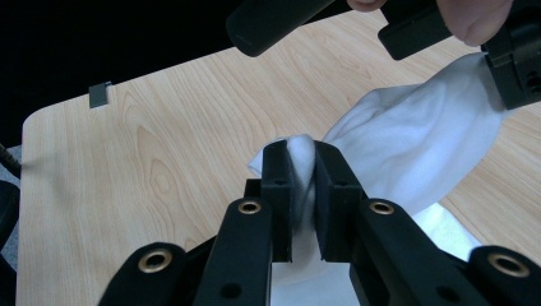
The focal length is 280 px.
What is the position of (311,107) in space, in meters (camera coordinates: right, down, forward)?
(0.049, -0.053, 0.326)

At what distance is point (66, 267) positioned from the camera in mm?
218

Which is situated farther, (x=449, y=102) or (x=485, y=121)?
(x=485, y=121)

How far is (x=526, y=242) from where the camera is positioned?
0.219 metres

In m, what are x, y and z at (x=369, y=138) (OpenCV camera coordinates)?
(0.040, -0.006, 0.111)

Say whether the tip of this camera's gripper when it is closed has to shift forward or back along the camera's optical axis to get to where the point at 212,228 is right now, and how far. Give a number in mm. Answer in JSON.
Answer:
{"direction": "forward", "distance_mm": 122}

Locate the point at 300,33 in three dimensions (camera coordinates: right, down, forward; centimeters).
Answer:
(4.8, -18.7, 43.4)

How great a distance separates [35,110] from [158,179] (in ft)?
2.796

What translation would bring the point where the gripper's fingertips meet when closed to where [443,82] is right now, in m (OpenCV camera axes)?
(0.066, -0.037, 0.006)

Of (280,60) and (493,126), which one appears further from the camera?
(280,60)

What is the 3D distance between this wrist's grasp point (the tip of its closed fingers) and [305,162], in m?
0.016

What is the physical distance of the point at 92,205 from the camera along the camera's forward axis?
0.826 ft

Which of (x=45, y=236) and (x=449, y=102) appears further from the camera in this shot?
(x=45, y=236)

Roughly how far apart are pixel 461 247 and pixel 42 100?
3.471ft

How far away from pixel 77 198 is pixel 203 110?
0.155 meters

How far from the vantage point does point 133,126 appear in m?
0.315

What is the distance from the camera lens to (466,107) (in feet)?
0.389

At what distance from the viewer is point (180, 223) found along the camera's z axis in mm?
238

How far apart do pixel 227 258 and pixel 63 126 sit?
0.353 metres

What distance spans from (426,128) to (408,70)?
30.0 centimetres

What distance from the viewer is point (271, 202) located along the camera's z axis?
7.8 cm

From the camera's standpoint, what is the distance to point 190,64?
0.391 m

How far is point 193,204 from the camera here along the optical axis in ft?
0.820

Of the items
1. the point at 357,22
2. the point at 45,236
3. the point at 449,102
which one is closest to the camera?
the point at 449,102

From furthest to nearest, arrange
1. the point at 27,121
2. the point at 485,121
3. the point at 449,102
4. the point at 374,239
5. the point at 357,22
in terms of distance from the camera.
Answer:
the point at 357,22, the point at 27,121, the point at 485,121, the point at 449,102, the point at 374,239

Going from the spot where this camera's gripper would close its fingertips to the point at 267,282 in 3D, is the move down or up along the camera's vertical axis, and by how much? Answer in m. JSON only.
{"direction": "down", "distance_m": 0.017}

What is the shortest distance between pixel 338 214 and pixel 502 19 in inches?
2.74
